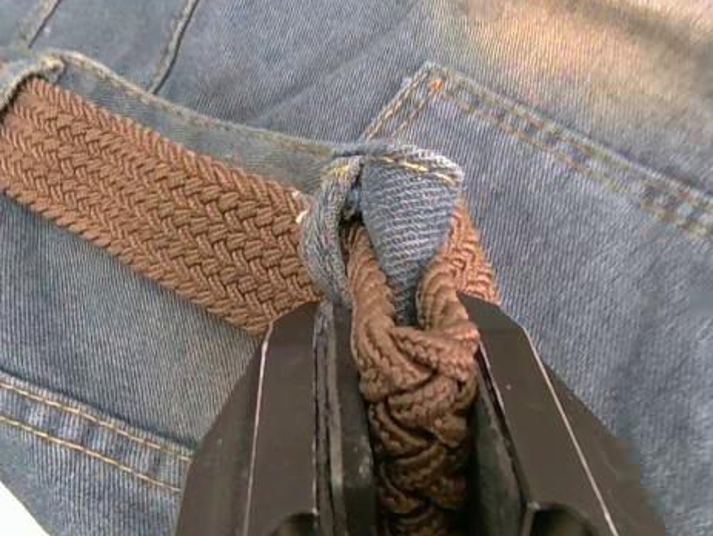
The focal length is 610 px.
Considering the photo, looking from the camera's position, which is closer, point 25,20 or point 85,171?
point 85,171

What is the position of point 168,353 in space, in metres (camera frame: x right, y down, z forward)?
(-0.040, 0.018, 0.126)

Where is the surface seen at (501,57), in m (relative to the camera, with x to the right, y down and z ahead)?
(0.037, -0.054, 0.156)

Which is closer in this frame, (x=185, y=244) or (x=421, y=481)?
(x=421, y=481)

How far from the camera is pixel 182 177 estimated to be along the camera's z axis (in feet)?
0.399

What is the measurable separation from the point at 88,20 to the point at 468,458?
22.2 centimetres

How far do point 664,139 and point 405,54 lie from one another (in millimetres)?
70

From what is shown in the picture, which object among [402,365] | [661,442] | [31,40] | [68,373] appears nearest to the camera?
[402,365]

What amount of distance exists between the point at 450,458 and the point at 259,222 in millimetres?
62

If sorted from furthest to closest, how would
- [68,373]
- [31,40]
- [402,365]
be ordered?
[31,40] > [68,373] > [402,365]

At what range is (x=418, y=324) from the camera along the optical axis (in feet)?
0.259

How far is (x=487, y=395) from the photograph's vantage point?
0.215ft

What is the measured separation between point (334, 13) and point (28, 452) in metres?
0.143

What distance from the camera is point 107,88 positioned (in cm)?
18.4

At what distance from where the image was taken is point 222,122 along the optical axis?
16.8cm

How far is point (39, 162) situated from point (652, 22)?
149 millimetres

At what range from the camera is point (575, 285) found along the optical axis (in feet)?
0.413

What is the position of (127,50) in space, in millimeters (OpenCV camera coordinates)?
(-79, -75, 203)

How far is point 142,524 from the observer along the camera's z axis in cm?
12.3

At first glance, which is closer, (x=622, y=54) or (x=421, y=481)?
(x=421, y=481)

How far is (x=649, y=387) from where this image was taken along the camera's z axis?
0.113m

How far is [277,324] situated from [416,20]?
12.5cm

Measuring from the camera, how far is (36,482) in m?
0.132
